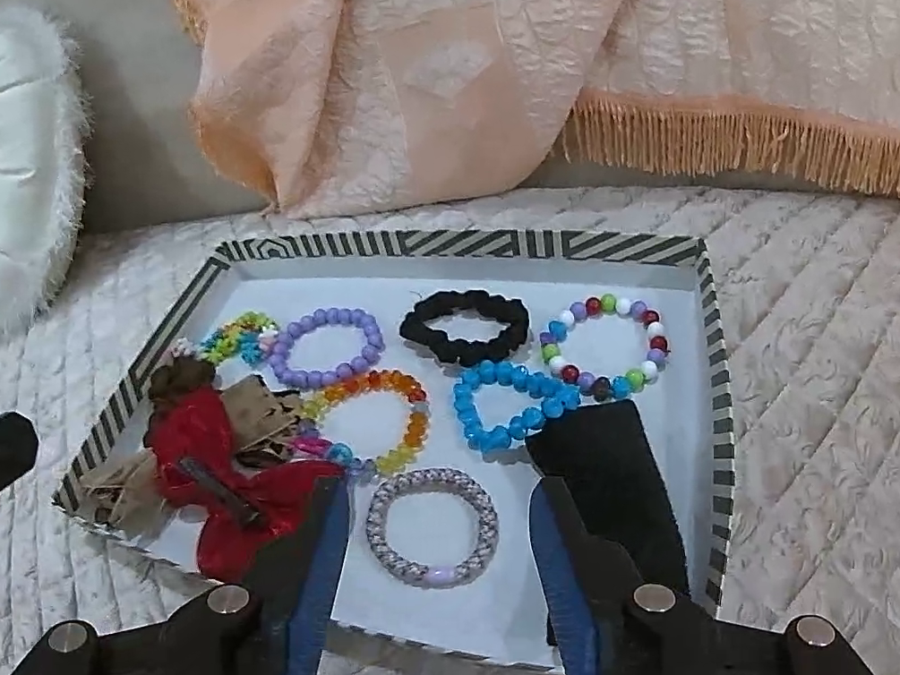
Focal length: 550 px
Please, the length of the black scrunchie seen at (467,354)? Roughly 0.072 m
Checking: how far is the black scrunchie seen at (467,354) from the red bow seen at (193,431)? Roughly 0.146 m
